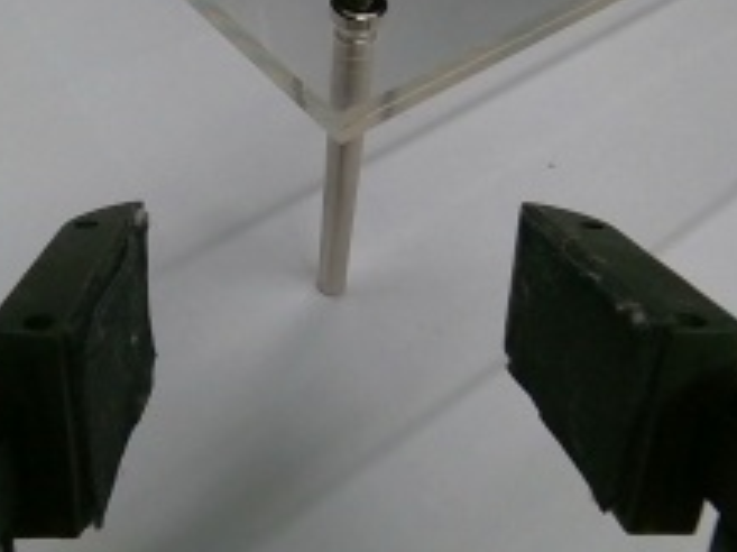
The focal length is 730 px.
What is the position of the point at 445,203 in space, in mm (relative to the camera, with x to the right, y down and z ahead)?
(17, -17, 173)

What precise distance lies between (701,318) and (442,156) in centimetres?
10.8

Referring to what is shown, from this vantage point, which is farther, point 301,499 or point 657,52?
point 657,52

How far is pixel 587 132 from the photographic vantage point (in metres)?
0.193

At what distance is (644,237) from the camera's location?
0.181 meters

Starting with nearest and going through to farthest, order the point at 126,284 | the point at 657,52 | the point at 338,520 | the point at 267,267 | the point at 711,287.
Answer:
the point at 126,284 → the point at 338,520 → the point at 267,267 → the point at 711,287 → the point at 657,52

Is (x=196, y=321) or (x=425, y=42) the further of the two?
(x=425, y=42)

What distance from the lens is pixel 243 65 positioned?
17.9cm

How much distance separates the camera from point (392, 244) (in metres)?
0.165

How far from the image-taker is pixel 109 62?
0.560 ft

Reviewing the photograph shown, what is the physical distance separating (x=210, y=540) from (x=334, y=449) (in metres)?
0.028

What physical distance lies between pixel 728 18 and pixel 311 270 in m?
0.157

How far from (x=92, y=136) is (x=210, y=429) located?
2.88 inches

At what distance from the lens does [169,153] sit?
0.163 meters

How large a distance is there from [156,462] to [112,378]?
0.058 m

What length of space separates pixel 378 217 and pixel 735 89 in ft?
0.380

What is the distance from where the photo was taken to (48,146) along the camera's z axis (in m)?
0.157

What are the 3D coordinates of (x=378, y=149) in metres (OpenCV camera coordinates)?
(0.002, -0.030, 0.175)

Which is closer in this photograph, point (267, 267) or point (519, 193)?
point (267, 267)

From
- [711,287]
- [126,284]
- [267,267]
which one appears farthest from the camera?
[711,287]

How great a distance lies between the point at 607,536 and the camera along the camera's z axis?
0.478 feet

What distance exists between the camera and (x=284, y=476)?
136 mm

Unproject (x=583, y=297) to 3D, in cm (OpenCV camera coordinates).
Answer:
(2.4, 0.2, 8.7)
